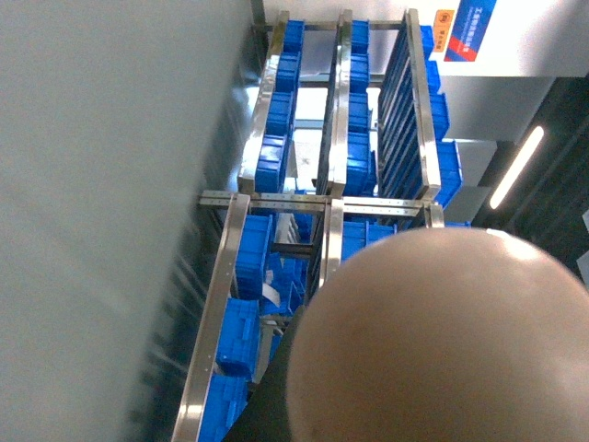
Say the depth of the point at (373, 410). 2.7 inches.
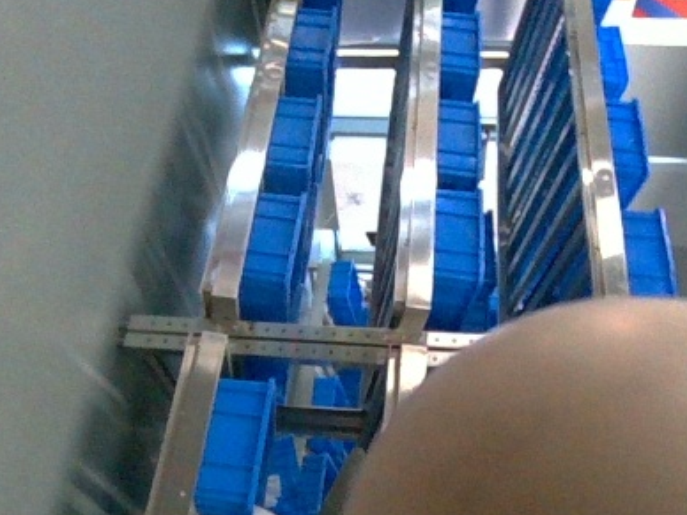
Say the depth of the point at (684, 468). 2.7 inches.
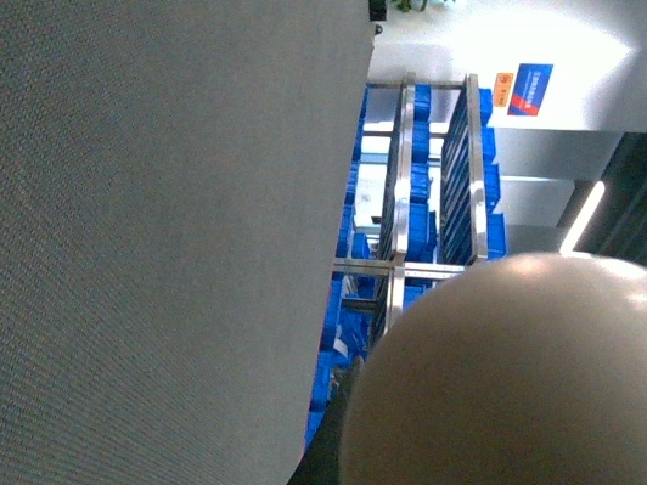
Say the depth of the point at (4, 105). 6.0 inches.
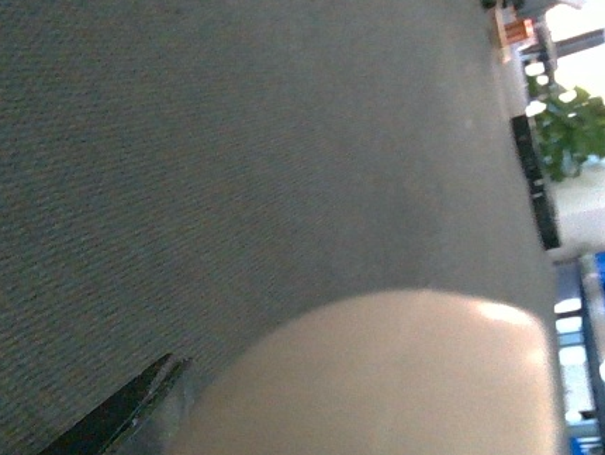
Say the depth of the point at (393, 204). 13.1 inches.
